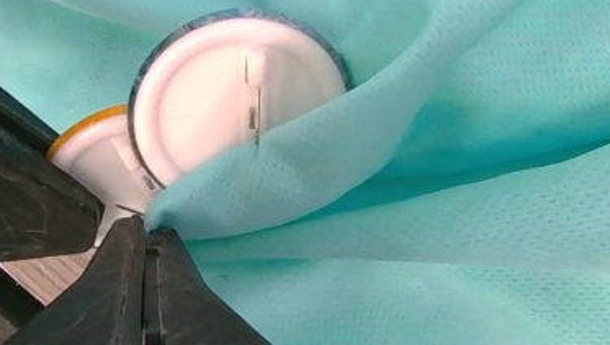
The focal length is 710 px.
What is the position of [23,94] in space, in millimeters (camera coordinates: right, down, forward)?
(-88, -25, 210)

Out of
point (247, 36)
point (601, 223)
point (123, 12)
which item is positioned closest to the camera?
point (247, 36)

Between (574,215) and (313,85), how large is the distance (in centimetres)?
5.9

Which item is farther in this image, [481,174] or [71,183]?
[481,174]

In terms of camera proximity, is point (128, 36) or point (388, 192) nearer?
point (388, 192)

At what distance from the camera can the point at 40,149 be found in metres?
0.14

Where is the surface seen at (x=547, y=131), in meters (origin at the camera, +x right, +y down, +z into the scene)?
(0.050, -0.009, 0.164)

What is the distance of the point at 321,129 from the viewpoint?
0.441ft

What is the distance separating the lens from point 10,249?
0.14 meters

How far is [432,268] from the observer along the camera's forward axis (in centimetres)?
17.6

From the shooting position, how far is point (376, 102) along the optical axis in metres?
0.14

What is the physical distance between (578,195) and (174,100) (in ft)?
0.27

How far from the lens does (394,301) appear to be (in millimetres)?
178

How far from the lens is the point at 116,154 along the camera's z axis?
0.463 ft

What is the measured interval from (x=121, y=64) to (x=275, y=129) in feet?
0.28

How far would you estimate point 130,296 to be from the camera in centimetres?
10.1

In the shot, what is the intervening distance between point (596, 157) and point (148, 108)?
0.298 ft

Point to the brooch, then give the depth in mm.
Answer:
(231,97), 136 mm
